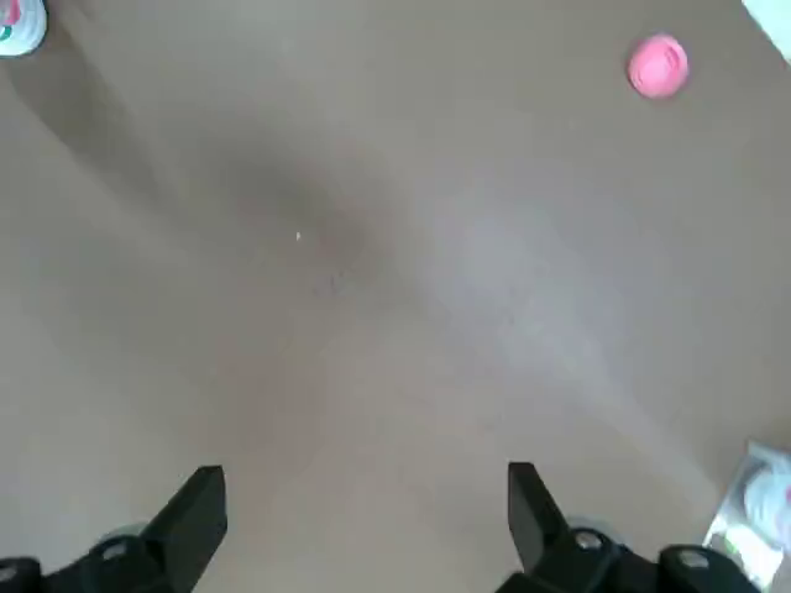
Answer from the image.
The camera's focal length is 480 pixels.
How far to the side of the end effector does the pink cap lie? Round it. right: 22 cm
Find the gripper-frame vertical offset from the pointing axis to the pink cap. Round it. up: 21 cm
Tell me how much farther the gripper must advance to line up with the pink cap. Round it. roughly 25 cm
